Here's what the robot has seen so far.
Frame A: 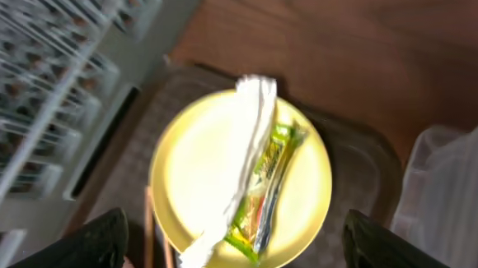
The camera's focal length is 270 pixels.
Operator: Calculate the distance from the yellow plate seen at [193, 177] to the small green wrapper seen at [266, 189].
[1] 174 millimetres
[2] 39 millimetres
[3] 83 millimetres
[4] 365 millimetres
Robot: 3
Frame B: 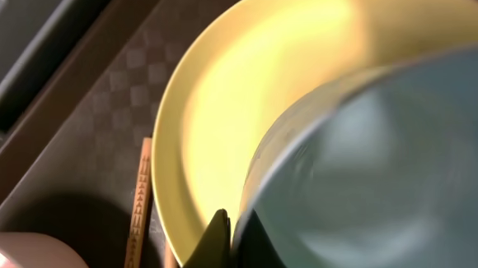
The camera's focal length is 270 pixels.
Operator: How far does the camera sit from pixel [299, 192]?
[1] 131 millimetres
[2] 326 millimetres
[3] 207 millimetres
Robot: 1
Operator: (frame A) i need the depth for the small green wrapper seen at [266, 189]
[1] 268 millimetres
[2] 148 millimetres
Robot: 1
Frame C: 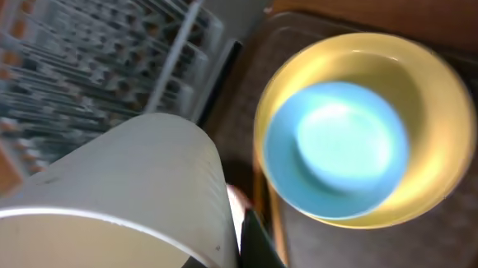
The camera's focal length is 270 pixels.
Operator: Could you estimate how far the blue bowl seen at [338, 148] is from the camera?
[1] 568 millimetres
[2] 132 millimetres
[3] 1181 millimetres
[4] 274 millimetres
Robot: 4
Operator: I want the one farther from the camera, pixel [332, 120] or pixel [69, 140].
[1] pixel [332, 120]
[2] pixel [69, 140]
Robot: 2
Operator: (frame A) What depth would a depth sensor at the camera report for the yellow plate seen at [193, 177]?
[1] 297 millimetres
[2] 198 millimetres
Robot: 1
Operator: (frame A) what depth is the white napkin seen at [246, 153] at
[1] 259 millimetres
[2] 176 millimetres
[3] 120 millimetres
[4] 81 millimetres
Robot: 1
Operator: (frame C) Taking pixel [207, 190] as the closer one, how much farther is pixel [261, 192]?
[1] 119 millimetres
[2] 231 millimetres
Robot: 2
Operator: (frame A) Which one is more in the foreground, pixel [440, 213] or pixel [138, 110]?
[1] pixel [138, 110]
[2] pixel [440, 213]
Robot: 2
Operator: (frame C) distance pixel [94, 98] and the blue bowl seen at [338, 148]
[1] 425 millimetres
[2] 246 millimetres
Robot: 1
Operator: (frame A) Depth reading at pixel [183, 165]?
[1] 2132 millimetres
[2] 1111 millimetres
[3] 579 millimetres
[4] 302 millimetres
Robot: 4
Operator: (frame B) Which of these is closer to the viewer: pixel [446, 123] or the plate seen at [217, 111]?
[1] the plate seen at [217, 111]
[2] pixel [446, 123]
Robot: 2
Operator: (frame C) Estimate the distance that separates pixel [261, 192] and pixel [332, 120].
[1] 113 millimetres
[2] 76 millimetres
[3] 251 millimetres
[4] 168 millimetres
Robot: 1
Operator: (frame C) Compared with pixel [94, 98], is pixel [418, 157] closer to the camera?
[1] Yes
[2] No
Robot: 1
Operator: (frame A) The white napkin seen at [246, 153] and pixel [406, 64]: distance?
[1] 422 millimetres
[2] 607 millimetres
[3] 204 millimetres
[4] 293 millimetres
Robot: 3
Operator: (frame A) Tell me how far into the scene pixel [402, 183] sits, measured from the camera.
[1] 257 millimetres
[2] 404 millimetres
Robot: 1
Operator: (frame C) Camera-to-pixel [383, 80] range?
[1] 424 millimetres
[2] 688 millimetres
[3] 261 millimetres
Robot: 3
